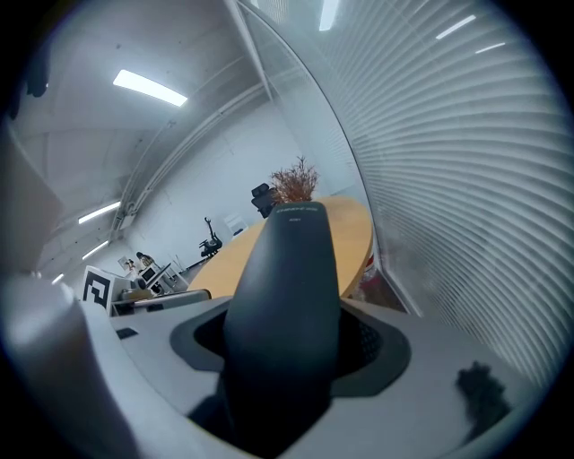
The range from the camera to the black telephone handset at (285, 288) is 0.08 metres.
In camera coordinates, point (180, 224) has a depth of 3.26 metres.
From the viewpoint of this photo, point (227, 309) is 0.08 metres away.
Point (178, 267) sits 3.70 metres from the camera.
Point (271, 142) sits 2.56 metres from the camera.
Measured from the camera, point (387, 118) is 0.28 metres away.
